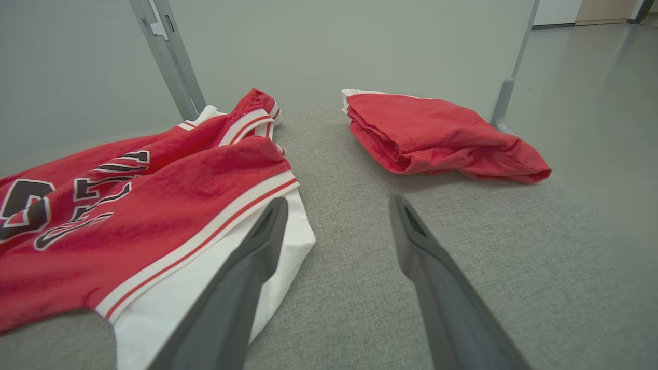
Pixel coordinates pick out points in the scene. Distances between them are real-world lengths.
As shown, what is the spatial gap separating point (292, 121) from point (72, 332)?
311 mm

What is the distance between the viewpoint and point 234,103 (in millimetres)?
723

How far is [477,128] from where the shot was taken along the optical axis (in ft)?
0.755

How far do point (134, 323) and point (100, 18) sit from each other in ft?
2.344

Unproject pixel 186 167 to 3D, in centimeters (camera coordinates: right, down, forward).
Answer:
(-11.9, -1.4, 21.0)

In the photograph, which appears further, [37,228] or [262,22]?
[262,22]

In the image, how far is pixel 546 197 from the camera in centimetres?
22.9

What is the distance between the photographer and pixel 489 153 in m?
0.231

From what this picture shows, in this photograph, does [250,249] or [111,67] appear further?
[111,67]

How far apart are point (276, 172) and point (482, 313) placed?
181 millimetres

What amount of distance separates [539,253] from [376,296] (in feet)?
0.417

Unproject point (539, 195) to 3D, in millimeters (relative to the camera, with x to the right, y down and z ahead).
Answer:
(193, 9, 232)

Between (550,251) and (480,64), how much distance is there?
807 millimetres

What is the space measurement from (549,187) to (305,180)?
235mm

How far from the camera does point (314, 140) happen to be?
1.050 feet

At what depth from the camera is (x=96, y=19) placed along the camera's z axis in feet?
1.756

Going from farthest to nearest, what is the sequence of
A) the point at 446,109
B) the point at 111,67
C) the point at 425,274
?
the point at 111,67
the point at 446,109
the point at 425,274

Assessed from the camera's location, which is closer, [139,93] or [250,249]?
[250,249]

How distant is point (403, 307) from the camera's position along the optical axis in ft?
0.536

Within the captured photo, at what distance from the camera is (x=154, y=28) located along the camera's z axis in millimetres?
577

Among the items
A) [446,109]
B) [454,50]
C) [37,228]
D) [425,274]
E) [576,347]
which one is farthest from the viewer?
[454,50]

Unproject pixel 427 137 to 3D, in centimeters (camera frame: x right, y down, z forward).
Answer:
(8.4, -4.2, 22.2)

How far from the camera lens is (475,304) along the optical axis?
6.3 cm
